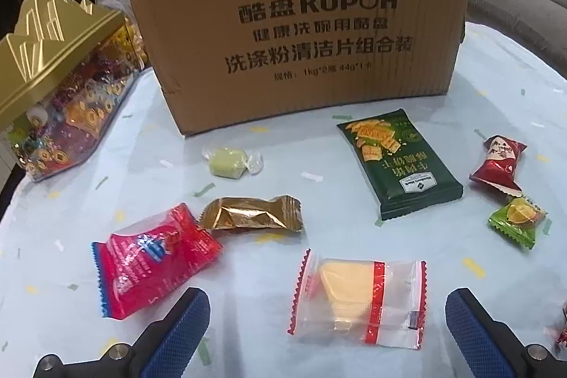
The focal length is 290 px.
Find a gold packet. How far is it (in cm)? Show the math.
Location: (249, 212)
Endpoints: (201, 214), (301, 214)
Size in the image = 301 - 201 = 100 px
Physical size ~ 5.5 cm
Depth = focal length * physical size / size in the image = 290 * 5.5 / 100 = 15.9 cm
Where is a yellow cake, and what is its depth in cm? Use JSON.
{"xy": [359, 298], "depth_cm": 12.4}
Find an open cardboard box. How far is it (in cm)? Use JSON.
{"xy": [302, 22], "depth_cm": 15.9}
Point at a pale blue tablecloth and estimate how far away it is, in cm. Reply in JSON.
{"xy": [545, 112], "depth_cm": 22.0}
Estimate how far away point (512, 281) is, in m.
0.130
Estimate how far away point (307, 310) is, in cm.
12.8
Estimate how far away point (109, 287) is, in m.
0.105
